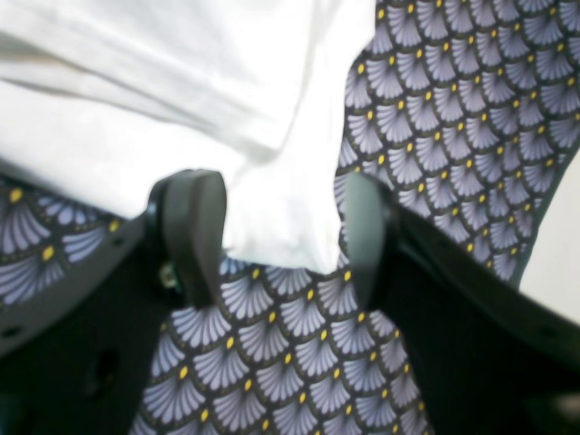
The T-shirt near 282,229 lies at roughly 163 mm from the camera.
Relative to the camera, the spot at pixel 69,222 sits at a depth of 144 mm.
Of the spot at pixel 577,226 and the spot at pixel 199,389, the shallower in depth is the spot at pixel 199,389.
